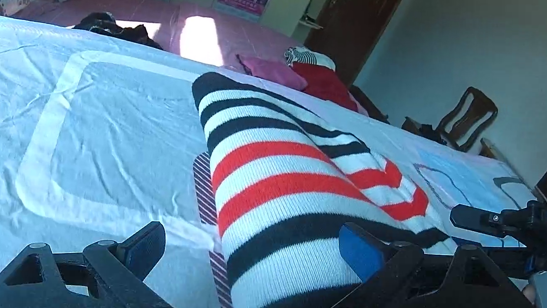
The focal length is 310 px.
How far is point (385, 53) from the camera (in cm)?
330.1
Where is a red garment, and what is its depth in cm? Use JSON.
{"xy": [324, 80], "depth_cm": 141.9}
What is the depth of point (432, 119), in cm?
258.1
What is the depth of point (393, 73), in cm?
314.9
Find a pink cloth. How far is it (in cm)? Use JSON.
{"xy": [269, 68], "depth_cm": 127.7}
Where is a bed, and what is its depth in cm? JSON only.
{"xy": [45, 97], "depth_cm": 26.4}
